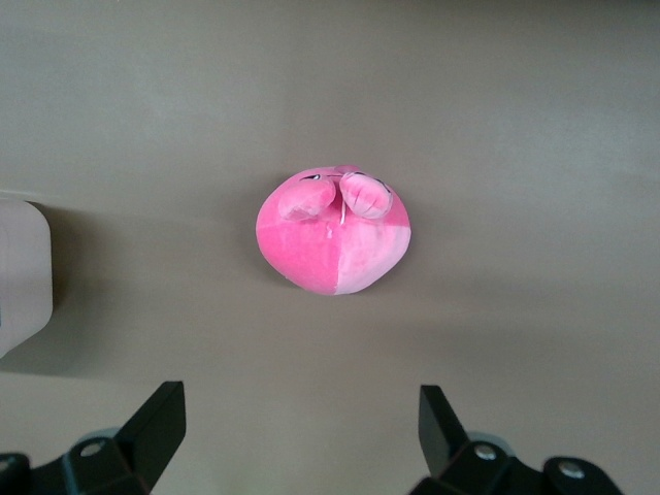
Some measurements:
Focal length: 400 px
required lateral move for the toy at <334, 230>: Right.
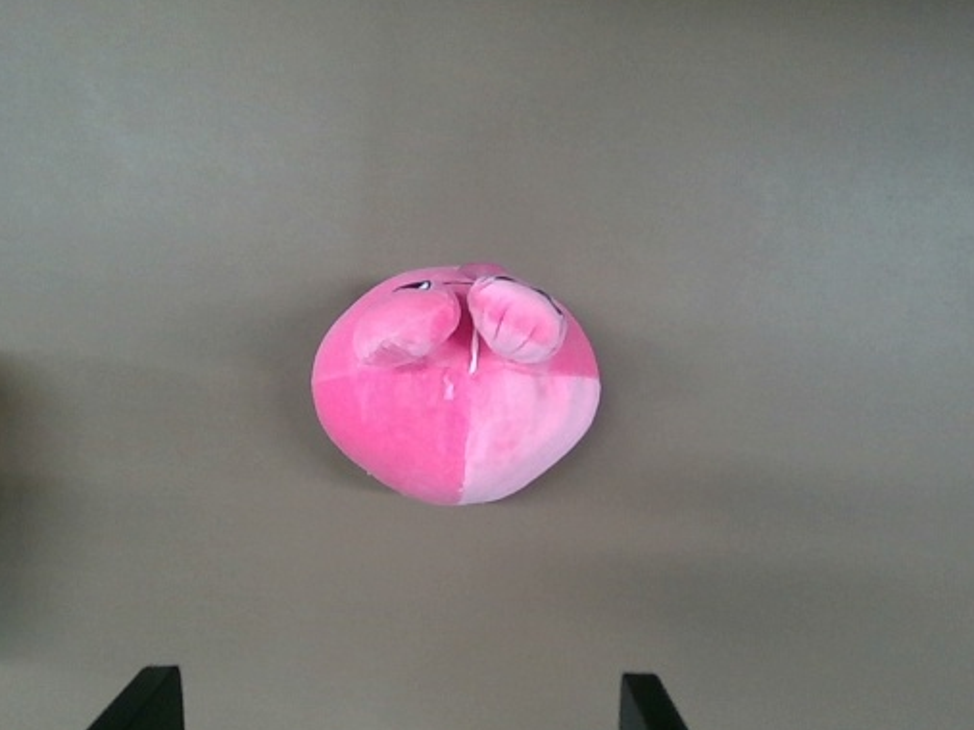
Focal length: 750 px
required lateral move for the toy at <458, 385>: Right.
